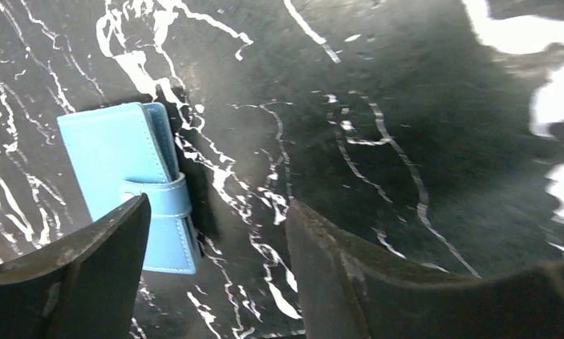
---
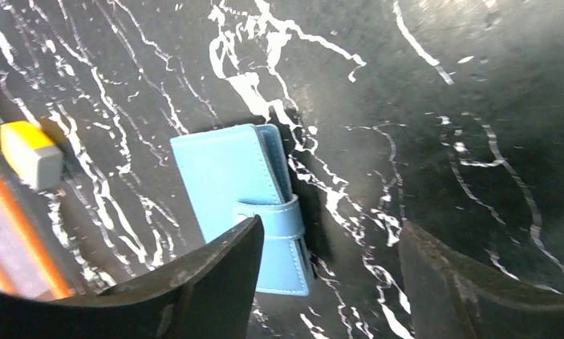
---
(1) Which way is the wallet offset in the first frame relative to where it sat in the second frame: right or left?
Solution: Left.
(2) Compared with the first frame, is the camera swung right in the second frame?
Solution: No.
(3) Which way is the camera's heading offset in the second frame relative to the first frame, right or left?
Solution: Left.
